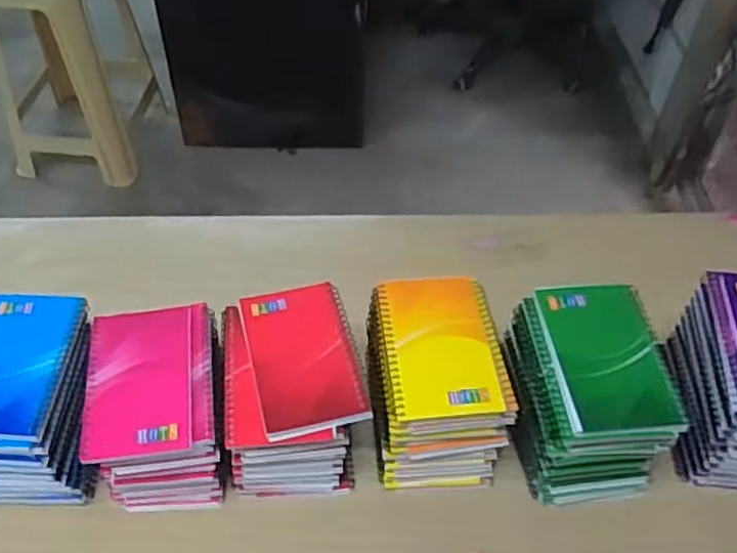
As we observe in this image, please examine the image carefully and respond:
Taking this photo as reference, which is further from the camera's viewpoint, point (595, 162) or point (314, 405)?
point (595, 162)

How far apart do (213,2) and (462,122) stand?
38.76 inches

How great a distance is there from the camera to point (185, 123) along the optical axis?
2.382 meters

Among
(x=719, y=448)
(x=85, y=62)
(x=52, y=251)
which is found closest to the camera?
(x=719, y=448)

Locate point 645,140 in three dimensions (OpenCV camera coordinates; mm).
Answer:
(956, -471, 2534)

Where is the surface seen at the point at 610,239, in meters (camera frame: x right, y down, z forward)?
(0.265, -0.041, 0.799)

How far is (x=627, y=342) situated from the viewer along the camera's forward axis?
563 mm

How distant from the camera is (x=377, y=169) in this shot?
2462 millimetres

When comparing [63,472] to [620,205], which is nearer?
[63,472]

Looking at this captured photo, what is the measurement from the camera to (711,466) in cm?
59.0

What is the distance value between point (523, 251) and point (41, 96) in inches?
92.65

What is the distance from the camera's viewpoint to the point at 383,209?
236.2cm

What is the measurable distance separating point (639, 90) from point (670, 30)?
29.3 centimetres

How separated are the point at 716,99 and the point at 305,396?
2014 mm

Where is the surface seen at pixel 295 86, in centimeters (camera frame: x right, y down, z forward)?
(-25.0, -64.2, 237.3)

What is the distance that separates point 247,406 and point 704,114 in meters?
2.062

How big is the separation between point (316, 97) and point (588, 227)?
5.721 feet

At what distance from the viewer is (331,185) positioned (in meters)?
2.425

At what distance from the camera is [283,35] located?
2298 mm

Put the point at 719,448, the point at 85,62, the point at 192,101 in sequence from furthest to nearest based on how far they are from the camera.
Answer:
the point at 192,101, the point at 85,62, the point at 719,448

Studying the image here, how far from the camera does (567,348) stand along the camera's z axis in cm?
55.8

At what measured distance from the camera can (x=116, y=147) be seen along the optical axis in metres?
2.282

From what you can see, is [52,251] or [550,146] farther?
[550,146]
